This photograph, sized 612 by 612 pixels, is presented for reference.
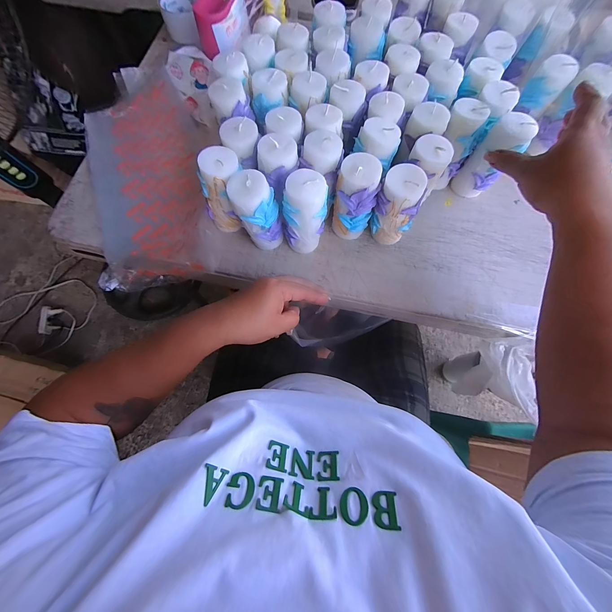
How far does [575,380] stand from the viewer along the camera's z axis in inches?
9.84

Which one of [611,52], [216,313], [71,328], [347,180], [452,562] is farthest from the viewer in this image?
[71,328]

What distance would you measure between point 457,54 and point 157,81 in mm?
479

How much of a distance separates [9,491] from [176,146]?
0.457m

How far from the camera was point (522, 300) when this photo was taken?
37.6cm

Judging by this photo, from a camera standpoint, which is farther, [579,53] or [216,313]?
[579,53]

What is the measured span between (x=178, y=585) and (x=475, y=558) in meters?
0.157

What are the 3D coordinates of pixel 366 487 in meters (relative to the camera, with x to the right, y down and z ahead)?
(0.043, 0.129, 0.194)

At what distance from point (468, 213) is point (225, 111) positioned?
38.0 cm

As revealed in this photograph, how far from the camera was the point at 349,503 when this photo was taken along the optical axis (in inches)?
7.29

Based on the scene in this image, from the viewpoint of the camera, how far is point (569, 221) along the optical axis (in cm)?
23.9

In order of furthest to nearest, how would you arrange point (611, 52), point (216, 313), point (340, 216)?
point (611, 52) → point (340, 216) → point (216, 313)

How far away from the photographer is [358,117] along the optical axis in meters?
0.368

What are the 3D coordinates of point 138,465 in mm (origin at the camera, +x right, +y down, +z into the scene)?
(-126, 120, 206)

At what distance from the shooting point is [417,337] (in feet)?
1.811

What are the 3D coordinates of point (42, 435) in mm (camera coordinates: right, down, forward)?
(-225, 111, 233)

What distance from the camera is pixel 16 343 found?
1.118 metres

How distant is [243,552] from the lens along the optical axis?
0.494 feet

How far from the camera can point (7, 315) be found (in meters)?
1.141

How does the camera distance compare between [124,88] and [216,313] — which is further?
[124,88]

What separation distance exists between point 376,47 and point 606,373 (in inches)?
19.45

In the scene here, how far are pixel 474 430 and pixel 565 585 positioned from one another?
610 mm

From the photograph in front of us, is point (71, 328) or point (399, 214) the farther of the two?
point (71, 328)
